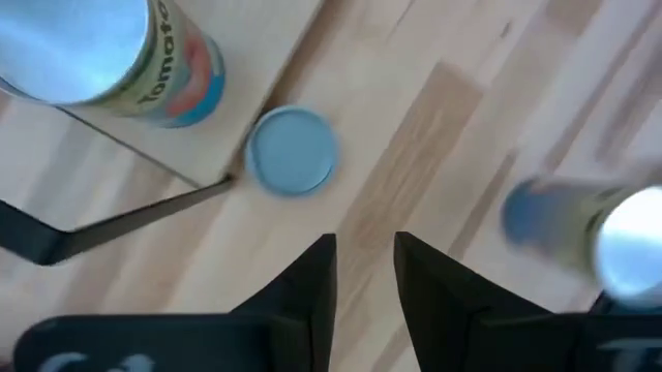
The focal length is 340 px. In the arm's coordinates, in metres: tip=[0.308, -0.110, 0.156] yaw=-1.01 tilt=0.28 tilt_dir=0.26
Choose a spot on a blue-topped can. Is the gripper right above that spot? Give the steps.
Blue-topped can: pixel (293, 150)
Where the gripper would land: (330, 197)
Error right in the image: about -0.028 m
Error up in the image: about 0.038 m
Image right, in the arm's axes = (cos(yaw), sin(yaw)) = (cos(-1.01), sin(-1.01)) = (0.532, -0.847)
Image up, in the arm's axes = (-sin(yaw), cos(yaw)) = (0.847, 0.532)
Move = error right * image right + error up * image up = -0.028 * (0.532, -0.847) + 0.038 * (0.847, 0.532) = (0.017, 0.044) m
New position = tip + move = (0.308, -0.110) + (0.017, 0.044) = (0.325, -0.066) m
Length of the move = sqrt(0.017^2 + 0.044^2) = 0.047 m
Lined up (within 0.02 m)? 0.047 >= 0.02, so no
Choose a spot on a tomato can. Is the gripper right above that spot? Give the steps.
Tomato can: pixel (88, 47)
Where the gripper would land: (330, 197)
Error right in the image: about -0.097 m
Error up in the image: about 0.071 m
Image right, in the arm's axes = (cos(yaw), sin(yaw)) = (cos(-1.01), sin(-1.01)) = (0.532, -0.847)
Image up, in the arm's axes = (-sin(yaw), cos(yaw)) = (0.847, 0.532)
Move = error right * image right + error up * image up = -0.097 * (0.532, -0.847) + 0.071 * (0.847, 0.532) = (0.009, 0.120) m
New position = tip + move = (0.308, -0.110) + (0.009, 0.120) = (0.317, 0.010) m
Length of the move = sqrt(0.009^2 + 0.120^2) = 0.120 m
Lined up (within 0.02 m)? 0.120 >= 0.02, so no
